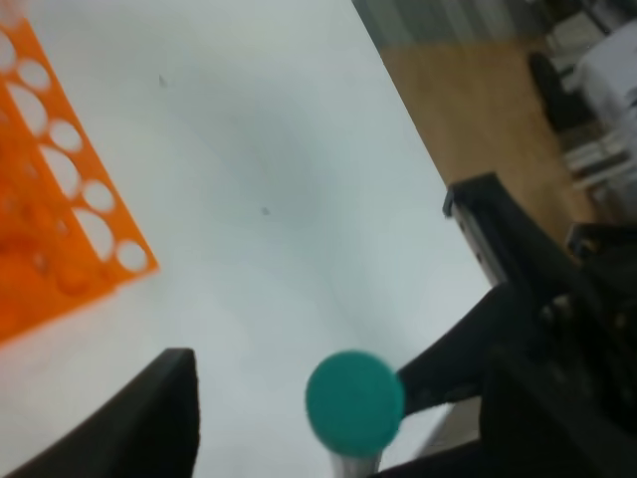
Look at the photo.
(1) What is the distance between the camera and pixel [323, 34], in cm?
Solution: about 65.9 cm
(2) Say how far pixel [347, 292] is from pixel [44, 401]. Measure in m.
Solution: about 0.277 m
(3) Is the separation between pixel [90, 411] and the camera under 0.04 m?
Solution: nope
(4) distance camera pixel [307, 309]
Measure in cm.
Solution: about 48.6 cm
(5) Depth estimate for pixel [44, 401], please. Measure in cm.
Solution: about 31.3 cm
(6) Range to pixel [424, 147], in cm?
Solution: about 74.5 cm
